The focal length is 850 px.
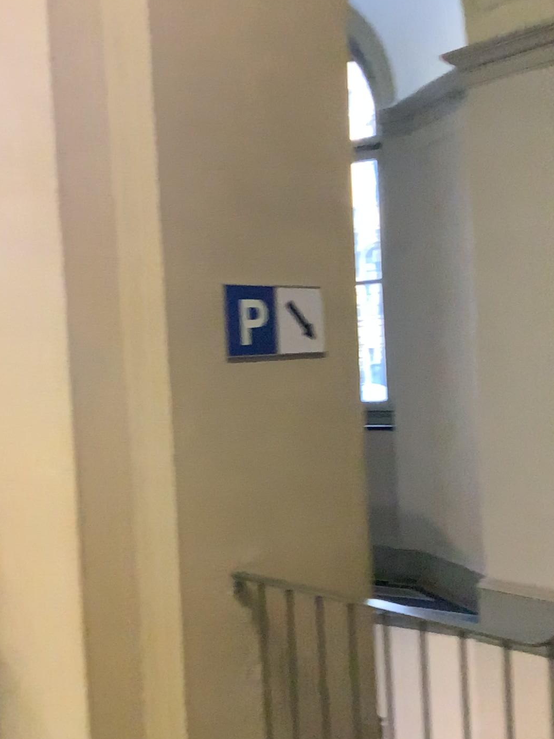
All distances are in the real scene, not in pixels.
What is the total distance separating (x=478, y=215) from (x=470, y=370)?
85 centimetres

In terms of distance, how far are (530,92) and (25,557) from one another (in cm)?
344

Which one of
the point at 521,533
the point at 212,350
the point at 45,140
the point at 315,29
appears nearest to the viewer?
the point at 45,140

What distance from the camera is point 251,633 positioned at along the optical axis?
2.48m

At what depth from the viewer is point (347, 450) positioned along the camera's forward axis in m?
2.82

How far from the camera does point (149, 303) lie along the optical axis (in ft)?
7.49

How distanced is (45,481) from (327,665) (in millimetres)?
1123

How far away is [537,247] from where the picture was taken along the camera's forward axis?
4403 millimetres

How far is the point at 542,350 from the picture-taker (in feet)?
14.6

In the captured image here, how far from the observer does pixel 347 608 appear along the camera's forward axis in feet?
9.24

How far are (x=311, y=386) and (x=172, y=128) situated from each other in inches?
36.0

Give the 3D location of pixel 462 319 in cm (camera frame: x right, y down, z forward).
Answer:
(106, -29, 481)

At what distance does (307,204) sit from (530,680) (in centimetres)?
308

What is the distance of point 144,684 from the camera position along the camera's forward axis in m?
2.35

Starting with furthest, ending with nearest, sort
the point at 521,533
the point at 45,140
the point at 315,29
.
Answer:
the point at 521,533 → the point at 315,29 → the point at 45,140

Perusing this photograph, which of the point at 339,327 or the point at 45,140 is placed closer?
the point at 45,140

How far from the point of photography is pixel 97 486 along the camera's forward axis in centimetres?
235

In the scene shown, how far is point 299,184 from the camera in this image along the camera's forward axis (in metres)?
2.69

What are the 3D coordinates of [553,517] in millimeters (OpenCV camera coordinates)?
(1483, 794, 4476)

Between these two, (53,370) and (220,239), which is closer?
(53,370)

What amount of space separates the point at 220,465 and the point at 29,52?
48.5 inches

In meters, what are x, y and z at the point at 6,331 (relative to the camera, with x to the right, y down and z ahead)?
(-0.77, -0.11, 2.43)

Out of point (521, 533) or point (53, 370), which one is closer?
point (53, 370)
